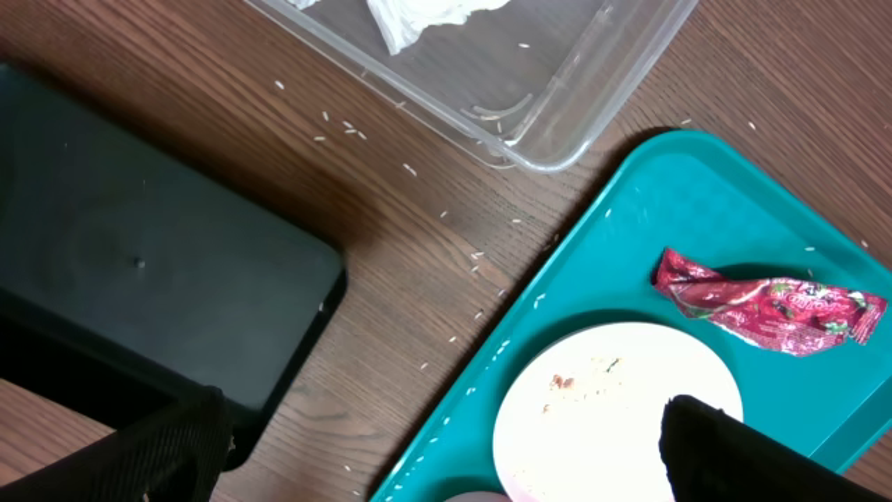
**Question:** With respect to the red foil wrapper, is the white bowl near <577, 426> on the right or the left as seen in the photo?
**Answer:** left

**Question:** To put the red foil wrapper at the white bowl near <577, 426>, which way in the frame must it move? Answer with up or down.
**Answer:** down

